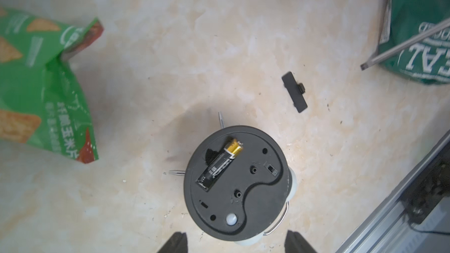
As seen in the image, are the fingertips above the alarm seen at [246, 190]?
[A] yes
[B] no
B
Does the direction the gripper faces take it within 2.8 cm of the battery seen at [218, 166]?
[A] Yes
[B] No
A
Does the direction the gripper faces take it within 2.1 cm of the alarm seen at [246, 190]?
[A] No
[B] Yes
A
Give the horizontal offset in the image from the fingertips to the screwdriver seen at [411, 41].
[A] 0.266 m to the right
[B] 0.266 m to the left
A
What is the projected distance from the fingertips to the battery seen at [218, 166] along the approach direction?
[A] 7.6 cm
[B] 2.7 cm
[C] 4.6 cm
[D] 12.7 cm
A
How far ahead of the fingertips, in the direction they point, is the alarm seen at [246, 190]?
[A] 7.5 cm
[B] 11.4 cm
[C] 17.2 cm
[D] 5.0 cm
A
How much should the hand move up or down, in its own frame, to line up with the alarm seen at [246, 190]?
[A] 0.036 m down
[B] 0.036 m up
A
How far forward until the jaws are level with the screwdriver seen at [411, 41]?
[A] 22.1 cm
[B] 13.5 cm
A
